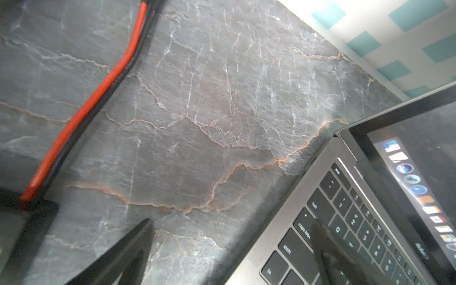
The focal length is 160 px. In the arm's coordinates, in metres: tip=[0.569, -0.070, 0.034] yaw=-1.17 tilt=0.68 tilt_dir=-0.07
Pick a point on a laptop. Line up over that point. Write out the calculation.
Laptop: pixel (376, 185)
Spot straight below the gripper: (221, 218)
Gap right in the image ≈ 0.147 m
Gap up in the image ≈ 0.016 m
Image right, in the arm's axes = (cos(yaw), sin(yaw)) = (cos(-1.17), sin(-1.17)) = (0.390, -0.921)
Image up, in the arm's axes = (-sin(yaw), cos(yaw)) = (0.921, 0.390)
Move = gap right * image right + gap up * image up = 0.147 * (0.390, -0.921) + 0.016 * (0.921, 0.390) = (0.072, -0.129) m
New position = tip + move = (0.569, -0.070) + (0.072, -0.129) = (0.641, -0.199) m
Distance to move = sqrt(0.072^2 + (-0.129)^2) = 0.148 m
Already lined up (within 0.02 m)? 0.148 >= 0.02, so no
